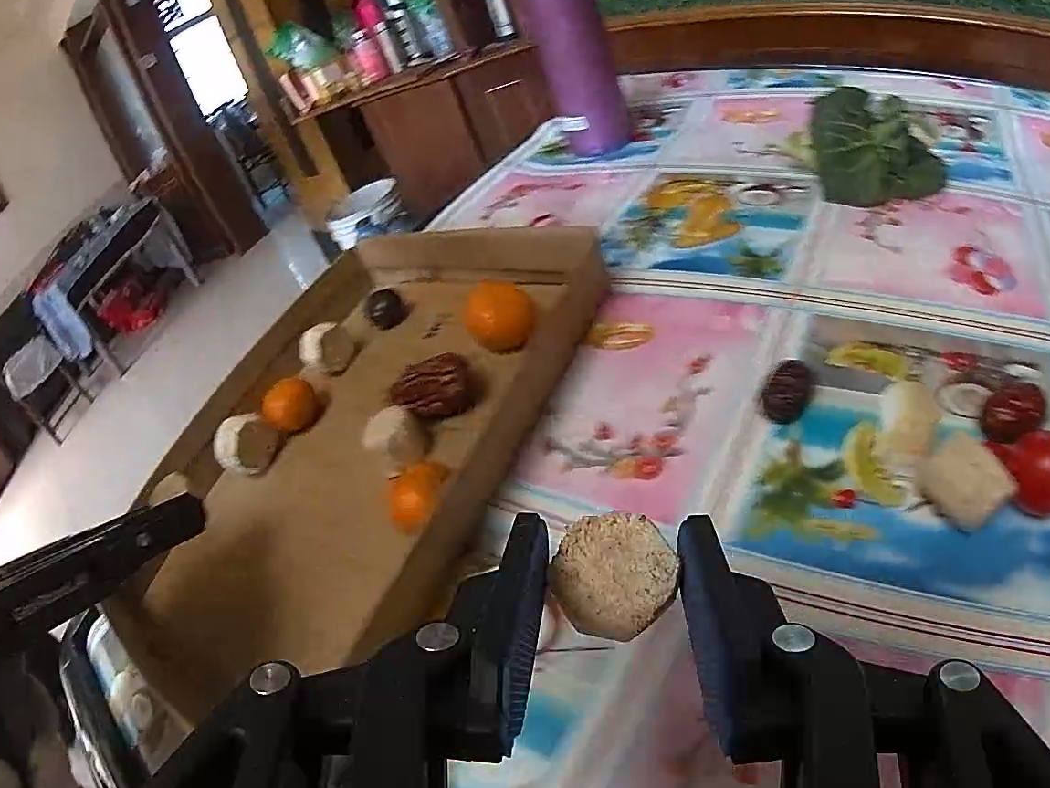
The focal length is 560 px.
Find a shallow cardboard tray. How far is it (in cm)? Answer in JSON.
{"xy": [298, 572], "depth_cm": 21.9}
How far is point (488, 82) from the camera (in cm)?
132.4
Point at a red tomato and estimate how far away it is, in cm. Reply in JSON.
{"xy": [1049, 472], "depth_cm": 14.3}
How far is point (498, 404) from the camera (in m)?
0.22
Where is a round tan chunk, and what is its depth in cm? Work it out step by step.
Location: (613, 572)
Edge pixels: (563, 610), (662, 537)
Apparent span = √((662 − 563)² + (610 − 537)²) = 123 px
Actual span ≈ 2.5 cm
Depth = focal length × actual span ÷ apparent span = 560 × 2.5 ÷ 123 = 11.4 cm
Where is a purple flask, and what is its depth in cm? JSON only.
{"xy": [557, 11], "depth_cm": 38.3}
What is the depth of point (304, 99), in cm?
160.1
